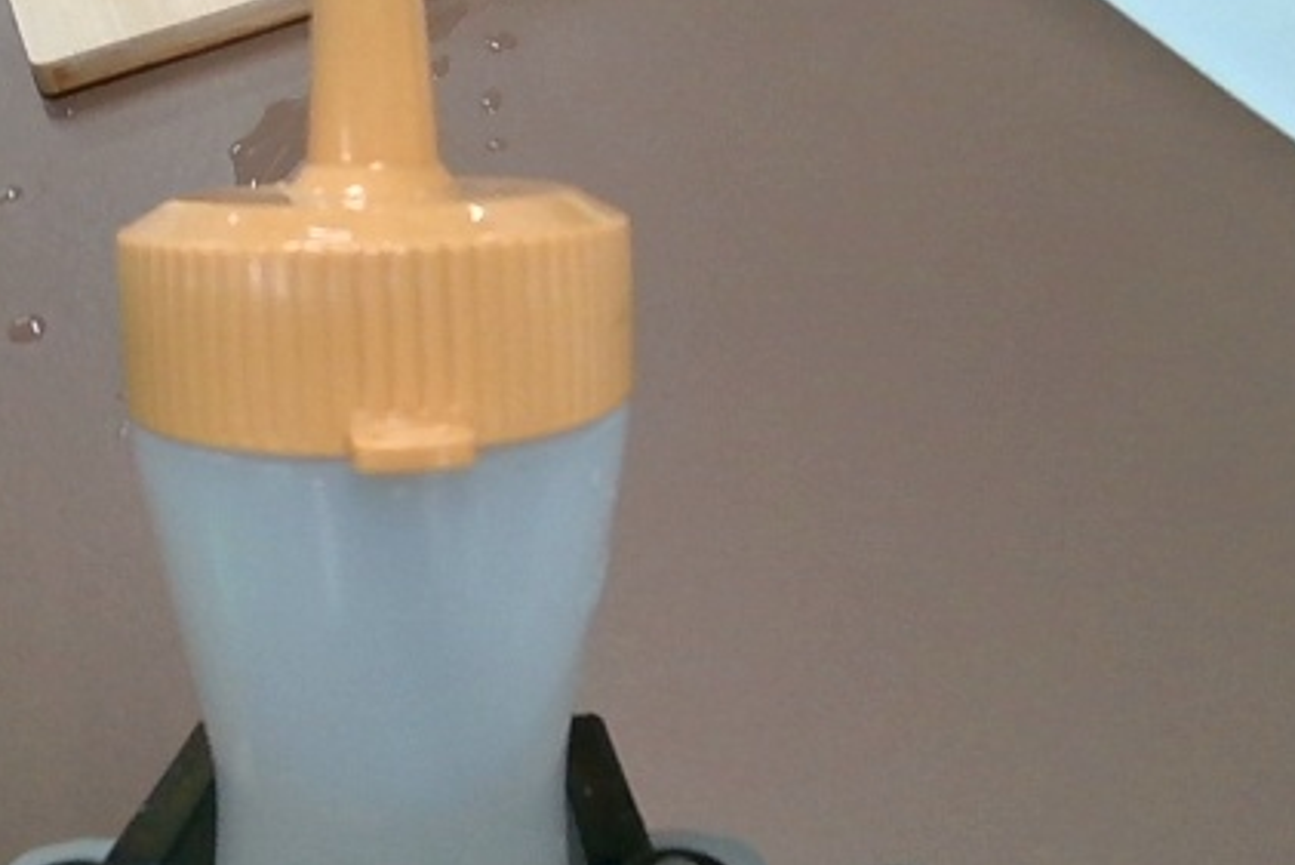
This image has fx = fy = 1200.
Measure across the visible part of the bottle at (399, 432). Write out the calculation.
Real size ≈ 5.1 cm
Edge pixels: (133, 432), (622, 432)
Apparent size = 622 − 133 = 489 px
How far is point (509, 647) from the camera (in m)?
0.126
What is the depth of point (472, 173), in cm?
39.9
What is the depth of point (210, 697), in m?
0.134
